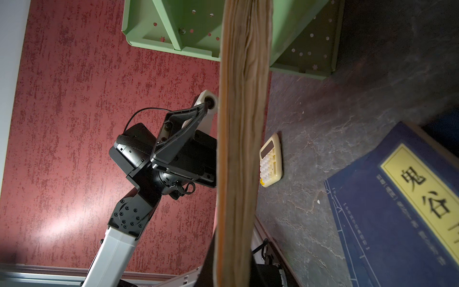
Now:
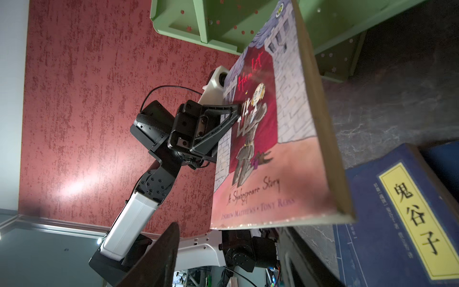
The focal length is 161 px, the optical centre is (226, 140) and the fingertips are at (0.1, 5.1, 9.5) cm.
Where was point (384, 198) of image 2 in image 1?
[391, 191]
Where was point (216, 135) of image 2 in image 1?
[182, 138]
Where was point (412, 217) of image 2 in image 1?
[432, 208]
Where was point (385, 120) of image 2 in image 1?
[376, 106]
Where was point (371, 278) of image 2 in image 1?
out of view
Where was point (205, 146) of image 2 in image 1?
[169, 152]
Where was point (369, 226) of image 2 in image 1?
[383, 231]
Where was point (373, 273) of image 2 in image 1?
out of view
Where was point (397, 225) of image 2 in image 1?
[416, 223]
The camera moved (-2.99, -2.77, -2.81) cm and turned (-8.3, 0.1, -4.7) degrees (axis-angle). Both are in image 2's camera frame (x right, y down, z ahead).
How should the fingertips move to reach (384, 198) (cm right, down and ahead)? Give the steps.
Match in image 1: (391, 191)
Lens distortion: small
With the camera's turn undone = (391, 191) rotated by (8.3, -0.1, 4.7) degrees = (380, 179)
Parallax in y = 179 - 198 = -19 px
Pixels from centre = 179 - 140 = 39 px
Depth = (focal length * move down - pixels from centre * move ahead) / parallax = (161 * (-2.77) - 39 * (-2.81)) / (-19) = (-445.97 - (-109.59)) / (-19) = -336.38 / (-19) = 17.7 cm
Right of the camera: about 17.4 cm
Down from the camera: about 6.0 cm
Offset = (right, down, depth) - fingertips = (17.4, 6.0, 17.7) - (0.1, 5.1, 9.5) = (17.3, 0.9, 8.2) cm
Between the fingers? no
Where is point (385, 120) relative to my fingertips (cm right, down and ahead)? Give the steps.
Match in image 1: (376, 106)
Lens distortion: small
With the camera's turn undone = (376, 106) rotated by (8.3, -0.1, 4.7) degrees = (384, 94)
Parallax in y = 94 - 120 = -26 px
Pixels from centre = 94 - 140 = -46 px
Depth = (focal length * move down - pixels from centre * move ahead) / parallax = (161 * (-2.77) - (-46) * (-2.81)) / (-26) = (-445.97 - 129.26) / (-26) = -575.23 / (-26) = 22.1 cm
Right of the camera: about 21.9 cm
Down from the camera: about -2.6 cm
Offset = (right, down, depth) - fingertips = (21.9, -2.6, 22.1) - (0.1, 5.1, 9.5) = (21.8, -7.7, 12.6) cm
Between the fingers? no
